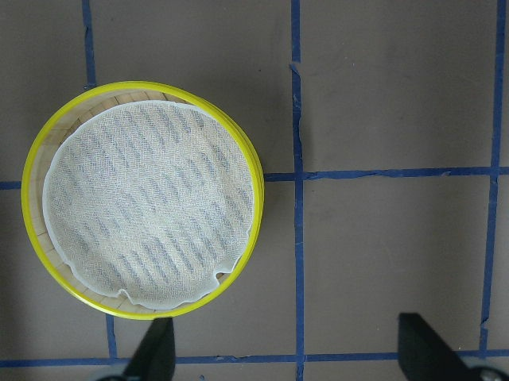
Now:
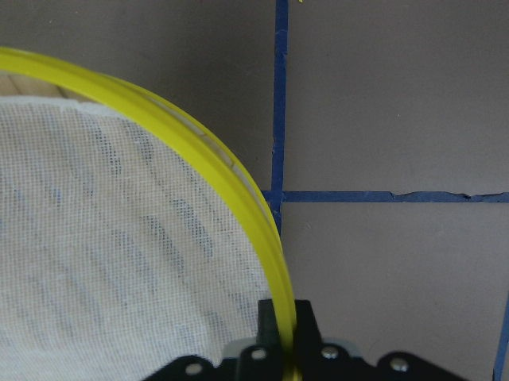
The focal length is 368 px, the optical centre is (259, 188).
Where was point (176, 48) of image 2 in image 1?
[428, 70]
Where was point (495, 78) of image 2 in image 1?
out of view
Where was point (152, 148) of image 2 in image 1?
out of view
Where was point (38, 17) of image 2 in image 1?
[338, 55]
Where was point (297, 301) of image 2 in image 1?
on the gripper
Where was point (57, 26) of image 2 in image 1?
[350, 60]
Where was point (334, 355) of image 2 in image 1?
on the gripper
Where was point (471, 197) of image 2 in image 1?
out of view
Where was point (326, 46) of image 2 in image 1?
out of view
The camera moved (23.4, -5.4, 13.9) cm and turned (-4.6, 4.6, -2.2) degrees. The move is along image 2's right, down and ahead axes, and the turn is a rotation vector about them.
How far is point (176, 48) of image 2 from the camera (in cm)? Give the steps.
In image 1: (428, 70)
Lens distortion: small
Corrected for the turn = (428, 70) rotated by (4.6, -4.6, 2.2) degrees = (402, 47)
Parallax in x = 402 - 176 = 226 px
Pixels from centre = 402 - 259 = 143 px
Depth = (focal length * move right - pixels from centre * move ahead) / parallax = (368 * 23.4 - 143 * 13.9) / 226 = (8611.2 - 1987.7) / 226 = 6623.5 / 226 = 29.3 cm
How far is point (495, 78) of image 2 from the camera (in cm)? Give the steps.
In image 1: out of view, so can't triangulate
Depth: about 31.0 cm
